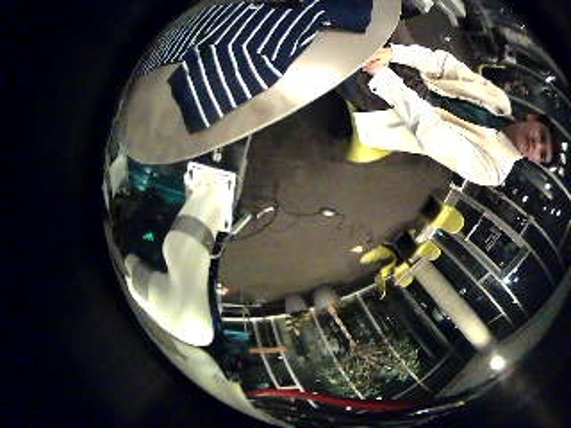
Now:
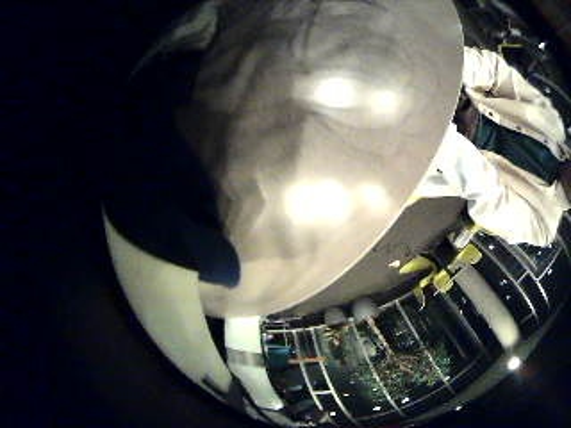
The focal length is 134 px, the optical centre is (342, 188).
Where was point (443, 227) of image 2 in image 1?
[403, 221]
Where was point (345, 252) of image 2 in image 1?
[337, 73]
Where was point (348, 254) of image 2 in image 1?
[338, 75]
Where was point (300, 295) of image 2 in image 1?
[305, 99]
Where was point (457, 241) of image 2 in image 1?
[418, 239]
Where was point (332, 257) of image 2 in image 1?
[332, 73]
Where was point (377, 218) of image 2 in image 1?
[351, 64]
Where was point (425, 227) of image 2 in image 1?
[387, 215]
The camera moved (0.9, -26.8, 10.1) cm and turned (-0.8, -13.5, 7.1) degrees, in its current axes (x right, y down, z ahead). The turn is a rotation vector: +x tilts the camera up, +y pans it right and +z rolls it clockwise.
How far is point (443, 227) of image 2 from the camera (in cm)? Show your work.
In image 1: (403, 221)
Lens distortion: too large to triangulate
Depth by eye ≈ 181.2 cm
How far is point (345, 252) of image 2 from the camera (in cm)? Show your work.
In image 1: (337, 73)
Lens distortion: too large to triangulate
Depth by eye ≈ 9.7 cm
